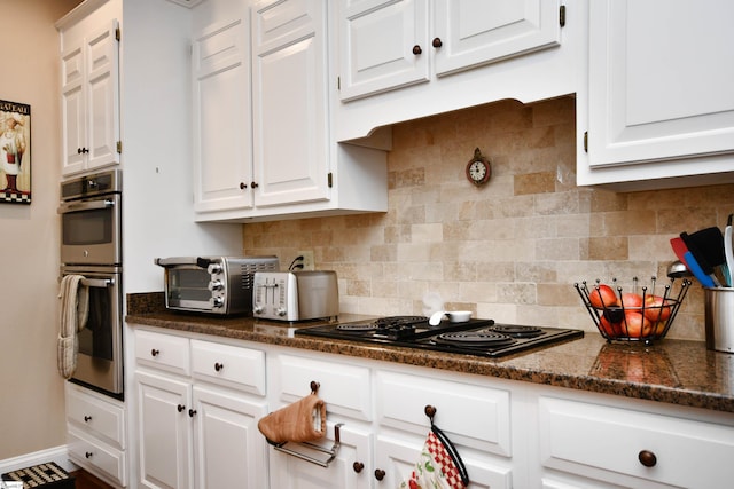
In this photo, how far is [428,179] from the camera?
7.50ft

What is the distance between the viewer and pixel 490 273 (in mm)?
2096

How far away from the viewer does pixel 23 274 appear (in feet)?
10.1

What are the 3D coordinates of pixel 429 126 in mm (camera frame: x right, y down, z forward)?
(260, -492, 2289)

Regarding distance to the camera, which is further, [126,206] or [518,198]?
[126,206]

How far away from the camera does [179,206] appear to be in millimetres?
2875

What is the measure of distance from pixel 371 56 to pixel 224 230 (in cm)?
148

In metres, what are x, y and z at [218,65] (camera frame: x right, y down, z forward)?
(-0.73, -0.88, 2.71)

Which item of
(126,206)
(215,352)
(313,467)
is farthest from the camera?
(126,206)

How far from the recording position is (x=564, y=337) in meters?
1.70

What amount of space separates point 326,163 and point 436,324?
0.82 meters

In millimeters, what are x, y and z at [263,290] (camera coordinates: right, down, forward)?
(-436, 193, 2311)

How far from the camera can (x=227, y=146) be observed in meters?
2.69

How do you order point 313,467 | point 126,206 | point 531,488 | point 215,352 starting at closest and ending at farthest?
point 531,488 < point 313,467 < point 215,352 < point 126,206

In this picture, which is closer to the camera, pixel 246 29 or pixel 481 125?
pixel 481 125

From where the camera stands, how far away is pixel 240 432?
2094mm

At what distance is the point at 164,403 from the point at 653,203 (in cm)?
214

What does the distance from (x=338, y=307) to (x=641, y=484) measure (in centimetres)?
153

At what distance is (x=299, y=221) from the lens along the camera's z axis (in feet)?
9.38

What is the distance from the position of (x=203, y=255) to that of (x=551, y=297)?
1869 millimetres

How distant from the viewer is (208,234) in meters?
3.00

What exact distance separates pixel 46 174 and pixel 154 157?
871 millimetres

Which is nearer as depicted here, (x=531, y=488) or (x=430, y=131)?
(x=531, y=488)
